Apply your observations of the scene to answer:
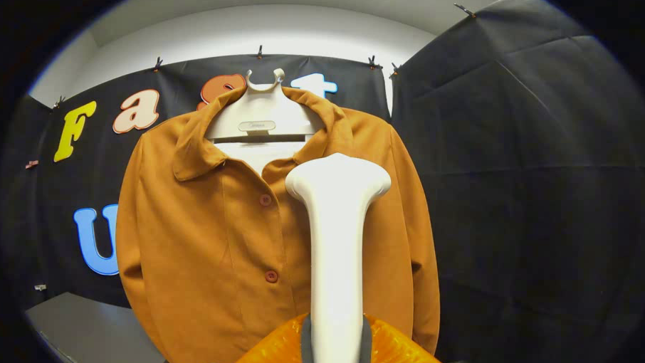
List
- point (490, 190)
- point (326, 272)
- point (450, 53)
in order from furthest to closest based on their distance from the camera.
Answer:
1. point (450, 53)
2. point (490, 190)
3. point (326, 272)

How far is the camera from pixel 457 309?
1.773ft

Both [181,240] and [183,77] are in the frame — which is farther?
[183,77]

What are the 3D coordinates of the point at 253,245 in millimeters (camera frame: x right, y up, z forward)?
(-80, -81, 249)

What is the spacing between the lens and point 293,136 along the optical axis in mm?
307

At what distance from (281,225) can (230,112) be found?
19.6 cm

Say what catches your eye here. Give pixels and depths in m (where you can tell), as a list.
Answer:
- white hanger (263, 117)
- white garment steamer (337, 248): 0.123 m
- orange-brown buttoned shirt (219, 234): 0.247 m

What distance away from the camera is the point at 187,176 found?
0.256m

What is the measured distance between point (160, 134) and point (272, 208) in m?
0.223

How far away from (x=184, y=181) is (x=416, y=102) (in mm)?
944

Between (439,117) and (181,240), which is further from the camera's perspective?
(439,117)

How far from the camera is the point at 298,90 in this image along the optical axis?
1.113ft

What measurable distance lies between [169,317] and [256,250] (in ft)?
0.548

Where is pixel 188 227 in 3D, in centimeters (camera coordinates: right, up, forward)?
(-16.2, -5.6, 24.2)

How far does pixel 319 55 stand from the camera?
1013mm

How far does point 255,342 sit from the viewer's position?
215mm

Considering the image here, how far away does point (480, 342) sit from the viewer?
403 millimetres

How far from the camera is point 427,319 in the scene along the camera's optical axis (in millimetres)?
270
